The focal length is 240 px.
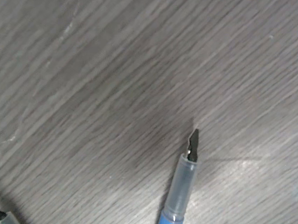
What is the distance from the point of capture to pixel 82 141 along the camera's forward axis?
0.385 feet

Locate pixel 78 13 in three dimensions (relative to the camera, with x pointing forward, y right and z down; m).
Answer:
(0.107, -0.030, -0.039)

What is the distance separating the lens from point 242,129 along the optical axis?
0.110 meters

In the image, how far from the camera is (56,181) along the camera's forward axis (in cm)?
12.2

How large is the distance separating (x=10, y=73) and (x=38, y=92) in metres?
0.014

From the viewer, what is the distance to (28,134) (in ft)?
0.389

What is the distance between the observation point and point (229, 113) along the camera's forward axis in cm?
11.0

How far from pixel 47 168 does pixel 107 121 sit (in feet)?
0.128

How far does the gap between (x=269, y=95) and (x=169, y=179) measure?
6.2 cm

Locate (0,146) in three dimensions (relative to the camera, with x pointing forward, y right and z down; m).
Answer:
(0.121, -0.073, 0.016)

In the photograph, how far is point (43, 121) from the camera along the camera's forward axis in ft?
0.383

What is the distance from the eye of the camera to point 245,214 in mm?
118

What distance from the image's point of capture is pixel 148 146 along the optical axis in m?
0.115

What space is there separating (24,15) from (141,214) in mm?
103

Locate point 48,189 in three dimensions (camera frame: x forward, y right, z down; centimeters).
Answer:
(12.3, -5.2, 3.8)

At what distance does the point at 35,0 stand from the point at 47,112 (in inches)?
1.77

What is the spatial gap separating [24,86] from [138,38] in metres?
0.057

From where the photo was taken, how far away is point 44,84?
4.47 inches
